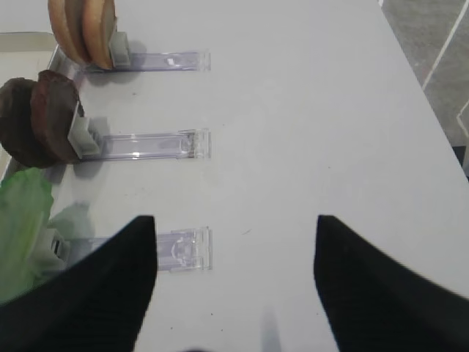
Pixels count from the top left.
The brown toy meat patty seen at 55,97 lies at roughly 33 cm from the camera.
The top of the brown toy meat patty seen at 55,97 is 9 cm above the table.
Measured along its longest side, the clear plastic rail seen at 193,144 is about 12 cm.
